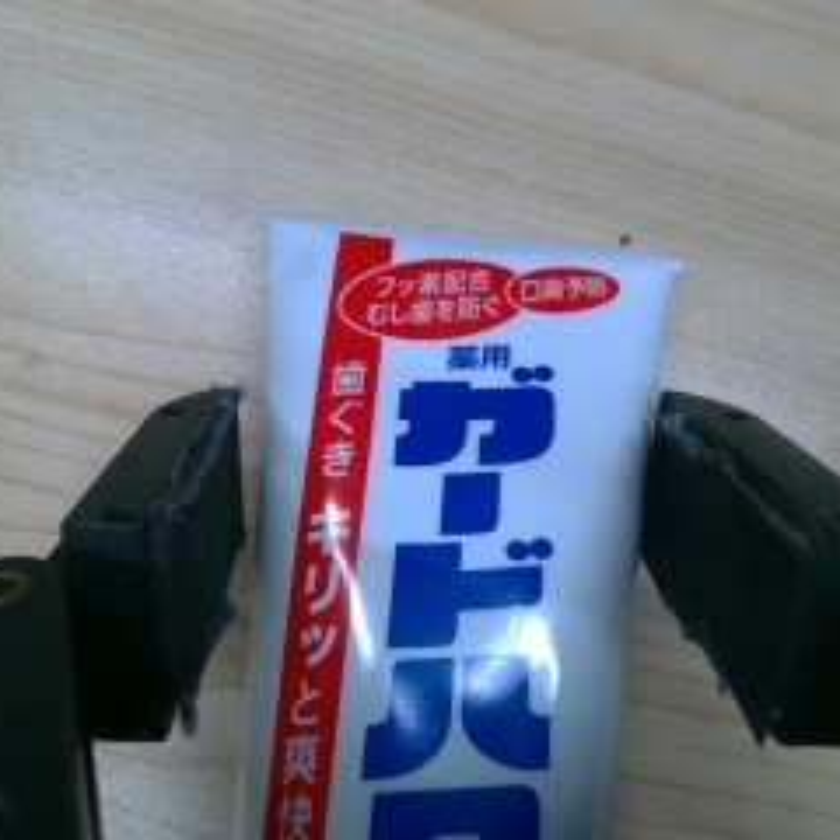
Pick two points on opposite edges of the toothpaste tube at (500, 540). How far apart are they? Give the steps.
Physical size ≈ 4.5 cm
Endpoints: (261, 528), (635, 548)
Size in the image = √((635 - 261)² + (548 - 528)²) = 375 px
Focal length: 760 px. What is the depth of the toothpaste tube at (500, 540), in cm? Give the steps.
Depth = focal length × physical size / size in the image = 760 × 4.5 / 375 = 9.1 cm
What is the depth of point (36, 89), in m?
0.12
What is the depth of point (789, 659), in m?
0.07
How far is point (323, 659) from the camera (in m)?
0.08
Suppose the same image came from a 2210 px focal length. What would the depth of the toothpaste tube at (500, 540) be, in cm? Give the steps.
Depth = focal length × physical size / size in the image = 2210 × 4.5 / 375 = 26.5 cm
